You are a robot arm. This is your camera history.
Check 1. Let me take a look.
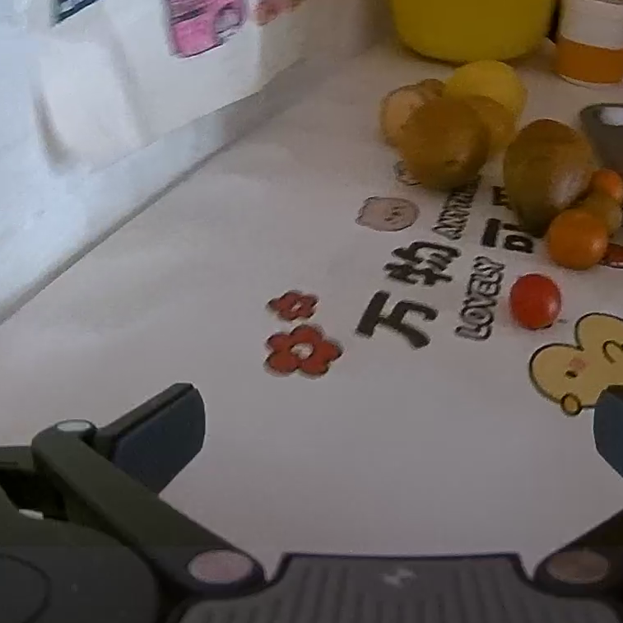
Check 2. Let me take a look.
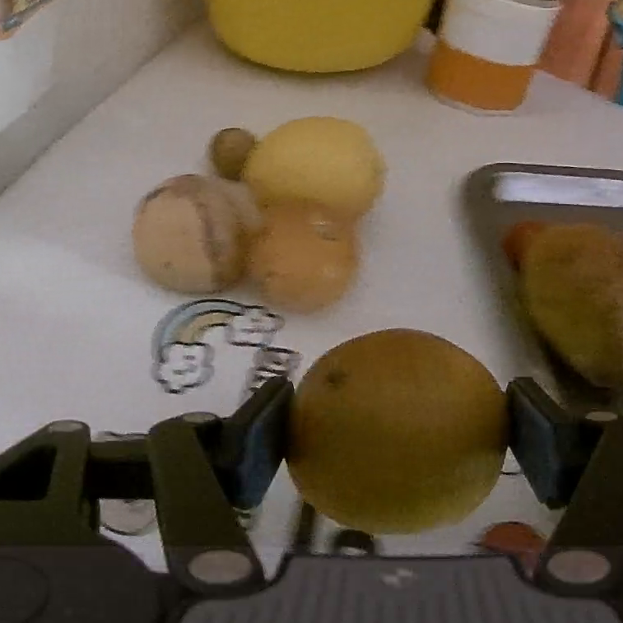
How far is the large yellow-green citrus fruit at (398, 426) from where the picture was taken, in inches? 4.3 inches
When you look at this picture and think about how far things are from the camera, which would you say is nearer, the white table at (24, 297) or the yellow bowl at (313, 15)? the white table
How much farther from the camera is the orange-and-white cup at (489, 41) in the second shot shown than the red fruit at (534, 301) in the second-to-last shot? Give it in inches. 5.8 inches
